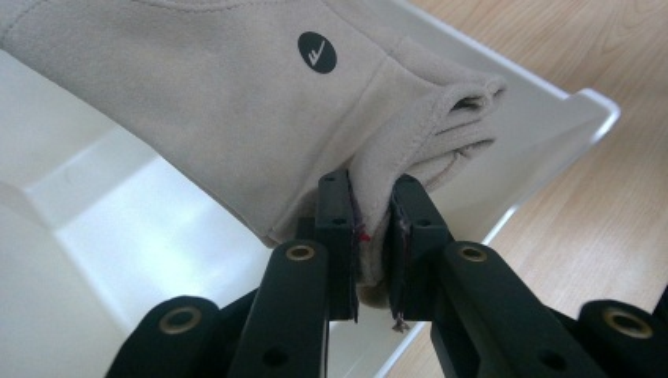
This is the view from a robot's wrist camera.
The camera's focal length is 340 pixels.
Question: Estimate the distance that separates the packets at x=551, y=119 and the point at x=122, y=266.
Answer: The camera can't see the packets from here.

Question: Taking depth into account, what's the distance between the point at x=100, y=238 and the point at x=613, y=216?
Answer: 38.0 cm

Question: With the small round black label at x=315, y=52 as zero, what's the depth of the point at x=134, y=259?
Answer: 10.3 cm

